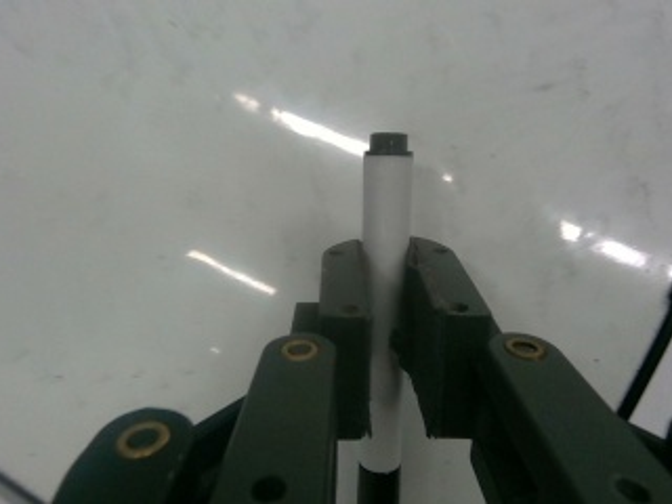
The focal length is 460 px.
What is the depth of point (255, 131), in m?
0.128
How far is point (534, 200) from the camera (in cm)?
11.1
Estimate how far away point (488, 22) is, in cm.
11.3
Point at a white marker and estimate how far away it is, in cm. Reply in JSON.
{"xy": [387, 200], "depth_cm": 9.2}
